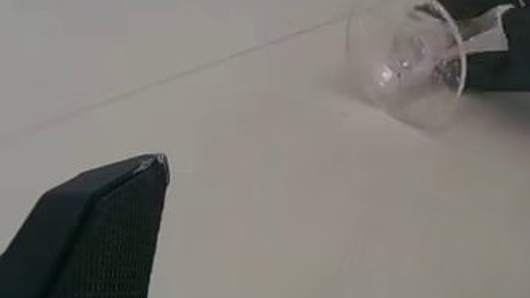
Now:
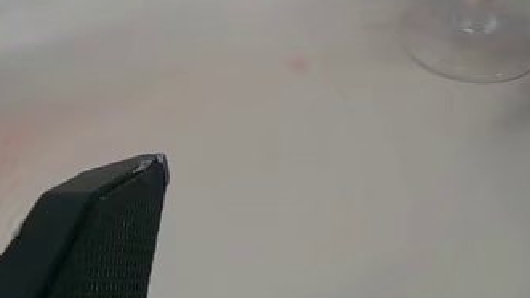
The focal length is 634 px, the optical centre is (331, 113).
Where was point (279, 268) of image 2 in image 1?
out of view
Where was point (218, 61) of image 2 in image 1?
out of view
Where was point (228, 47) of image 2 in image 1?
out of view
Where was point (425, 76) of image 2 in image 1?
out of view
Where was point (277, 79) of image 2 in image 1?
out of view
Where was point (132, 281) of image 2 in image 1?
on the gripper
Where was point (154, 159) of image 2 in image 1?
on the gripper
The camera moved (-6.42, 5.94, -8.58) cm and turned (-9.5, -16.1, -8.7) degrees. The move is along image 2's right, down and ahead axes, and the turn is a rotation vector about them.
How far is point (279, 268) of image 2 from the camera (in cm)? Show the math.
In image 1: out of view, so can't triangulate
Depth by eye ≈ 20.1 cm
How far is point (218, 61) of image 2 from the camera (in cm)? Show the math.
In image 1: out of view, so can't triangulate
Depth by eye ≈ 28.0 cm
